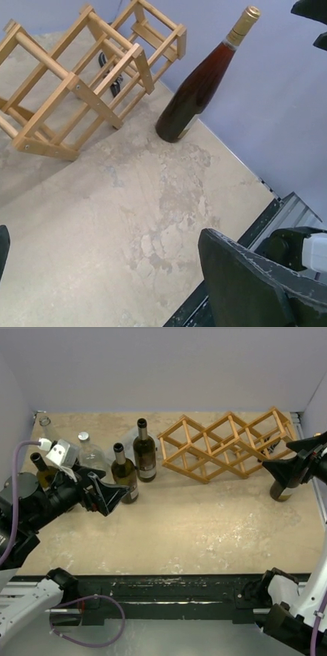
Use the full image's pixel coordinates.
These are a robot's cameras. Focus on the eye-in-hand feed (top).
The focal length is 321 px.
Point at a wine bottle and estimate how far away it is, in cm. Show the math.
Location: (197, 85)
Edges: (198, 66), (220, 81)
Size in pixels = √((220 - 198)² + (81 - 66)²) = 27 px
Real size ≈ 5.4 cm
Depth = focal length × real size / size in pixels = 321 × 5.4 / 27 = 64.2 cm
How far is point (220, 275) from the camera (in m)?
0.12
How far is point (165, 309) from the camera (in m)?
0.54
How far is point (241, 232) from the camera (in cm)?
70.0
